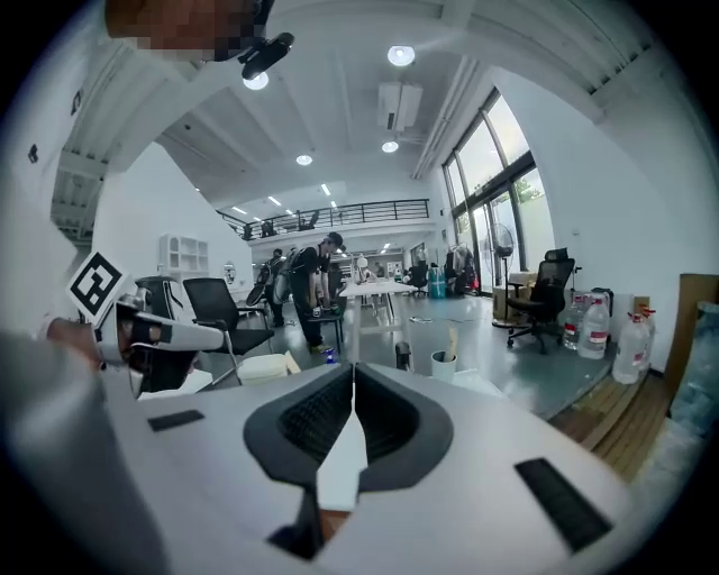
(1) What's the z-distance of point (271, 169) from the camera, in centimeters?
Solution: Approximately 539.5 centimeters
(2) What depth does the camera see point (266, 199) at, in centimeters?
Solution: Approximately 639.8 centimeters
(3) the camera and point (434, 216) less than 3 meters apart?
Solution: No
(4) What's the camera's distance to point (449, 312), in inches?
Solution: Approximately 115.0 inches
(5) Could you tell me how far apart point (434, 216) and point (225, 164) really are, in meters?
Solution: Approximately 8.177 meters
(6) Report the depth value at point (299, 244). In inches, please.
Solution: Approximately 242.9 inches
